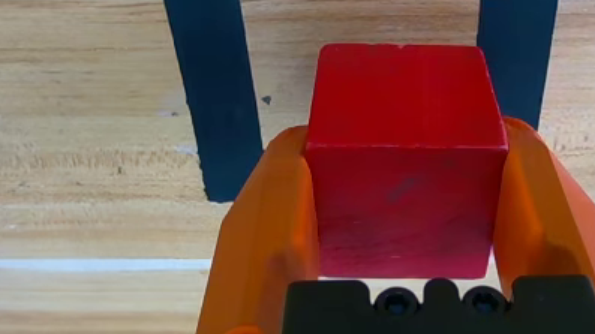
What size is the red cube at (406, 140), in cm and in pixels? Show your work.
Physical size ≈ 5.3 cm
Edge pixels: (404, 278), (408, 45)
Size in pixels = √((408 − 404)² + (278 − 45)²) = 233 px
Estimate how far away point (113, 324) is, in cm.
22.7
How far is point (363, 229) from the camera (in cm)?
12.7
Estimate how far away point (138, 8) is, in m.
0.154
